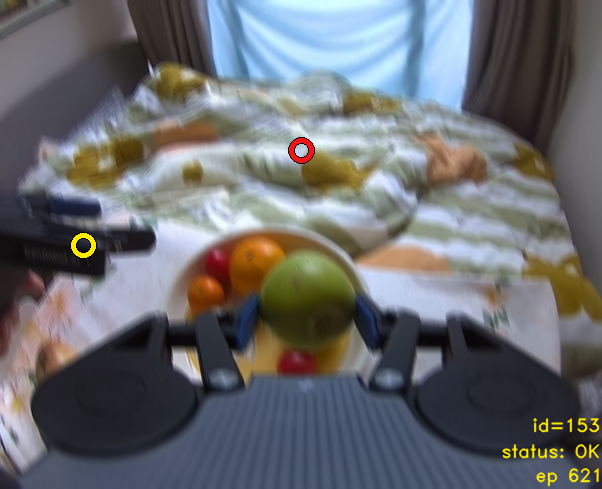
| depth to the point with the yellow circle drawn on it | 11.4 centimetres |
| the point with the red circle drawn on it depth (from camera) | 66.9 centimetres |
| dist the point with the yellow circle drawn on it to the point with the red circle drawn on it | 60.2 centimetres |
